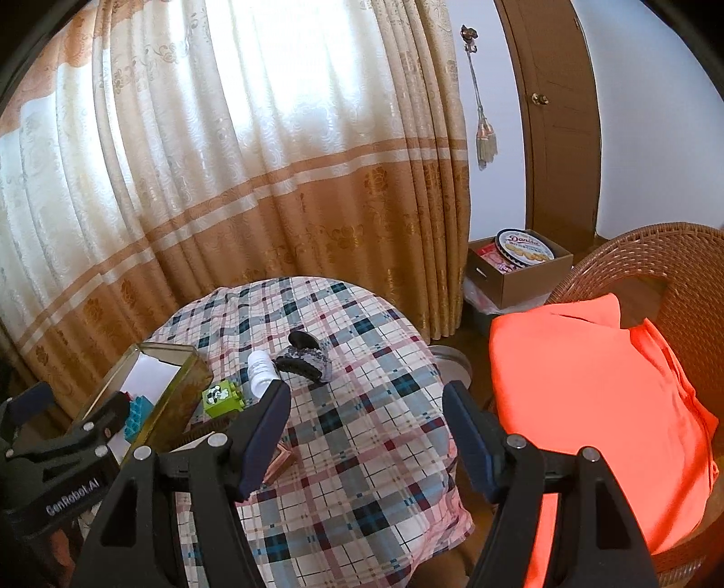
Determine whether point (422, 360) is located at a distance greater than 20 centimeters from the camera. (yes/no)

Yes.

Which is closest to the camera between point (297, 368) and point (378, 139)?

point (297, 368)

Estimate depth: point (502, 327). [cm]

43.7

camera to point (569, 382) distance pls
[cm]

33.9

